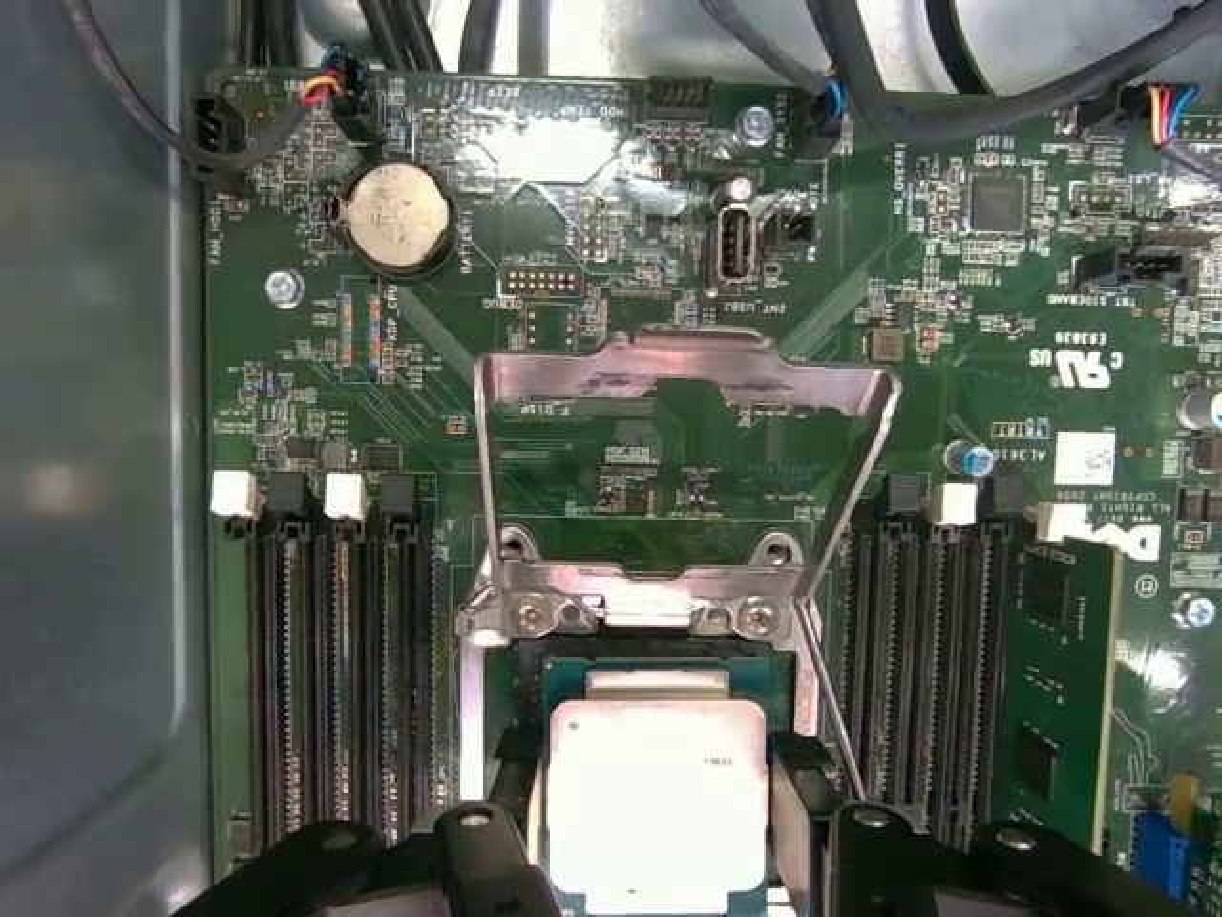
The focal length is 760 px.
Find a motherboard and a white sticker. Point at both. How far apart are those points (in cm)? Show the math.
Motherboard: at (1020, 581), depth ~ 15.4 cm
White sticker: at (1083, 453), depth ~ 16.2 cm
Gap across the image ~ 3.2 cm
Depth gap = 16.2 - 15.4 = 0.8 cm
Total distance = sqrt(gap across the image**2 + depth gap**2) = sqrt(3.2**2 + 0.8**2) = 3.3 cm
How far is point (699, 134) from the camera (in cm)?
15.4
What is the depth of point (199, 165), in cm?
13.8
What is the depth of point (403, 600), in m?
0.156
